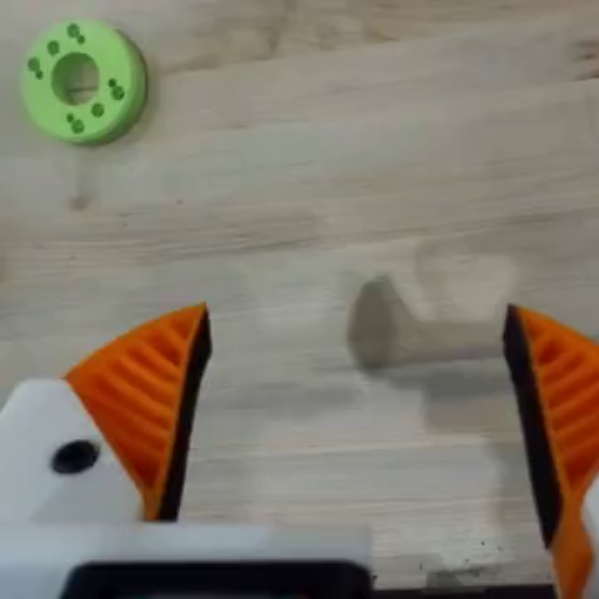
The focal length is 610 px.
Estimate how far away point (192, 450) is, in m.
0.45
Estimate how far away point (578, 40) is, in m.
0.41
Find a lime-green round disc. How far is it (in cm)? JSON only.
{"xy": [92, 122], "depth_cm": 43.6}
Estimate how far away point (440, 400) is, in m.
0.42
